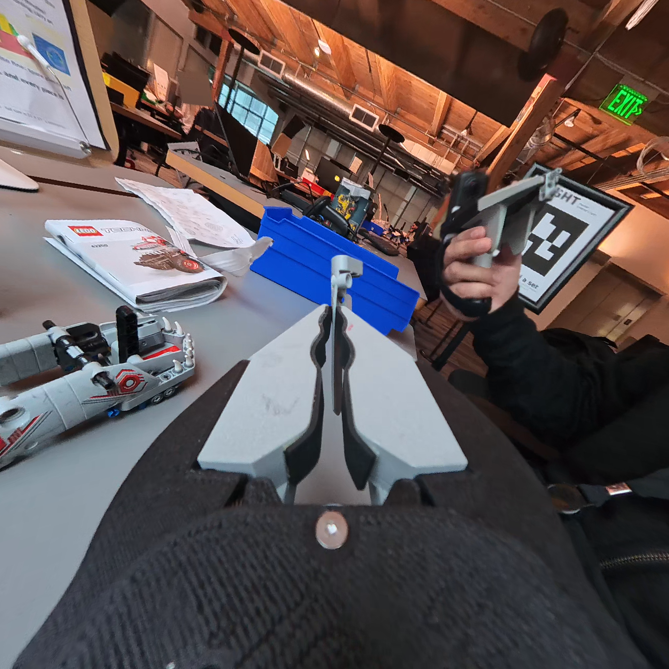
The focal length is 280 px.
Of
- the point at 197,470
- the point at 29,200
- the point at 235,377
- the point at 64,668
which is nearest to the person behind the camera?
the point at 64,668

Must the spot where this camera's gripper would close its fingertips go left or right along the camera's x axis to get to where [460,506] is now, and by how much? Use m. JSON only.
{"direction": "right", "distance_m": 0.026}

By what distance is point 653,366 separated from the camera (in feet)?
1.154

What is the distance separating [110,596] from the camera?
43mm

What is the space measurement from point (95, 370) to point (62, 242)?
0.208m

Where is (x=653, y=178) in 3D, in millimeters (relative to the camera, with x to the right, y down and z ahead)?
(3589, -1754, 3158)

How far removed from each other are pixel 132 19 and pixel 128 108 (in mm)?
5175

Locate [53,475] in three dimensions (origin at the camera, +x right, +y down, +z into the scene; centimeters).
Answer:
(-12.7, 6.4, 12.7)

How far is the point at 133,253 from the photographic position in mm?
279

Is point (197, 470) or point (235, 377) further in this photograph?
point (235, 377)

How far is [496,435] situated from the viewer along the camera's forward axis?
0.071 meters

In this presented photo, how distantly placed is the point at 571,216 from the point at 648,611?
79.3cm

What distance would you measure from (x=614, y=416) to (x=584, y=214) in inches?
22.17

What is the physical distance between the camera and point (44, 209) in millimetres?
316

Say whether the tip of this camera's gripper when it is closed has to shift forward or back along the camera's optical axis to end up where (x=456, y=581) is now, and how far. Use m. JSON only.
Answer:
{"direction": "back", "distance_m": 0.108}

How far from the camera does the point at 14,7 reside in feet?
0.892

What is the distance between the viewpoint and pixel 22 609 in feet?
0.309

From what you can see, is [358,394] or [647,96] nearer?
[358,394]

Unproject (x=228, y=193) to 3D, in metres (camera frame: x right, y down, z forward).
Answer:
(-0.262, -0.349, 0.694)

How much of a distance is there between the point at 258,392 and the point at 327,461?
15.1 cm

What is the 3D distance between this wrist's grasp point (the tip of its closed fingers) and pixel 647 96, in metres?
4.603

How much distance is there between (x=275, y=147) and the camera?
3209mm

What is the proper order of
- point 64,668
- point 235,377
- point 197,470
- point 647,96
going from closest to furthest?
1. point 64,668
2. point 197,470
3. point 235,377
4. point 647,96

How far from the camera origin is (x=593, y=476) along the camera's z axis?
0.936 ft

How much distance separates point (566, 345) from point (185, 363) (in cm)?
121.5

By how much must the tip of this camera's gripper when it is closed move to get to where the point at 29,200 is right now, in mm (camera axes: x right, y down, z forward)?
(-342, -135, 163)

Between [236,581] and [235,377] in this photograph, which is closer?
[236,581]
